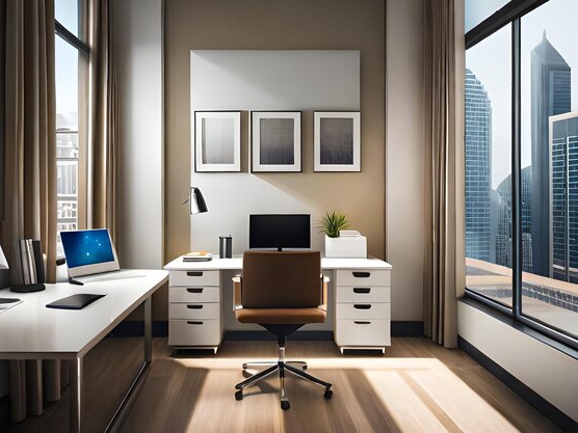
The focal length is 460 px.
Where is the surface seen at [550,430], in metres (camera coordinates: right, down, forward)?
(1.32, 1.08, 2.33)

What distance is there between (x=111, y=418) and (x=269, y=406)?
86 cm

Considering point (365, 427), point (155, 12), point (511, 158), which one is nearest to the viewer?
point (365, 427)

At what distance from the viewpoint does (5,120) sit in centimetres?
247

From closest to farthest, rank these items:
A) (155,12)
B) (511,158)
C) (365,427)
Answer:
(365,427), (511,158), (155,12)

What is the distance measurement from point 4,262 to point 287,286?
144cm

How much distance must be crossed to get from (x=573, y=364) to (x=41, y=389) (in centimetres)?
279

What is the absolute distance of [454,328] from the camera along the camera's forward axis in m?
3.68

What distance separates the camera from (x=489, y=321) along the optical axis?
315 centimetres

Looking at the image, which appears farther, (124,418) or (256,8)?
(256,8)

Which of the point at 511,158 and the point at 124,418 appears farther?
the point at 511,158

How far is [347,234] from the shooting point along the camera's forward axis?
384cm

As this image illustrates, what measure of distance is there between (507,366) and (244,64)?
10.1ft

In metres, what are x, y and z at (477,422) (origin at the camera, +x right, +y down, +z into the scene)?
(1.00, 1.09, 2.44)

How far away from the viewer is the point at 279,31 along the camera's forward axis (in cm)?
407

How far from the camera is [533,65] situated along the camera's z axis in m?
2.82

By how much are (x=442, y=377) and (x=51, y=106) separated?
9.94ft

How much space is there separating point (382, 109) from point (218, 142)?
1.48 m

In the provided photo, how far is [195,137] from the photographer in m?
4.03

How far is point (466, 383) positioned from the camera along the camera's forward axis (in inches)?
117

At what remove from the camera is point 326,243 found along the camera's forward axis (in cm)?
381

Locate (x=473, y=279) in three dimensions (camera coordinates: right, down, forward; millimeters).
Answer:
(1444, 496, 3601)

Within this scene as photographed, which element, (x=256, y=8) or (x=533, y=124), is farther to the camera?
(x=256, y=8)
